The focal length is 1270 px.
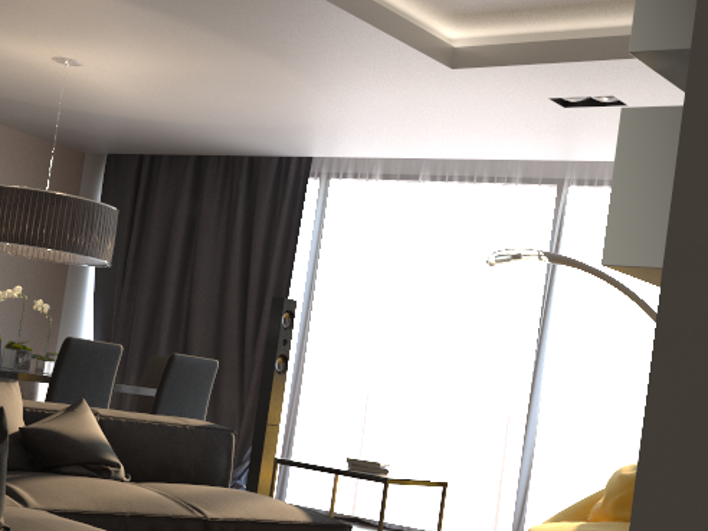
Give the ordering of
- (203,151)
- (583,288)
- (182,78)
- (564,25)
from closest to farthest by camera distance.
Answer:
(564,25) → (182,78) → (583,288) → (203,151)

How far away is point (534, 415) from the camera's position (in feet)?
27.0

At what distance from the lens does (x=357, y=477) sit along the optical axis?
16.7 ft

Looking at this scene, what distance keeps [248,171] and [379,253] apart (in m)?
1.24

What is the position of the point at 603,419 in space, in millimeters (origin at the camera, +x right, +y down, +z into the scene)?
(1575, 972, 7943)

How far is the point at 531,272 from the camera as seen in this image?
8.42 meters

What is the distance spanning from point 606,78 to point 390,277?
3.26 metres

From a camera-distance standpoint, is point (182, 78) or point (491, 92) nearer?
point (491, 92)

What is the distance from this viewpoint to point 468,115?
709 centimetres

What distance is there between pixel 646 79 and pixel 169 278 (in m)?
4.74

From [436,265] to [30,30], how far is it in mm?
3328

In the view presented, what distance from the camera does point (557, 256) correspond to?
6719 millimetres

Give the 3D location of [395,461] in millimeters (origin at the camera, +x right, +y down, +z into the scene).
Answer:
(285, 1362, 8734)

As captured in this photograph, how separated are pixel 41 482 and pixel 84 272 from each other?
244 inches

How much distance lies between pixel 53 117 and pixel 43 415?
14.6 ft

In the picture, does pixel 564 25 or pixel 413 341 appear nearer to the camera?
pixel 564 25

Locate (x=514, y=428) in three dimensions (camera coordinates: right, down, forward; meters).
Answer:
(1.06, 1.07, 8.31)

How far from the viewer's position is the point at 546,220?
842 cm

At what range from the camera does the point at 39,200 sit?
21.8ft

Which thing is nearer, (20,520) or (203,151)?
(20,520)

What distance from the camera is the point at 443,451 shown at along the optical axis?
8488 millimetres

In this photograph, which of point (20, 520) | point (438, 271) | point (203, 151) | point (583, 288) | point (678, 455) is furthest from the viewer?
point (203, 151)

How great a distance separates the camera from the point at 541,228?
8.43 meters
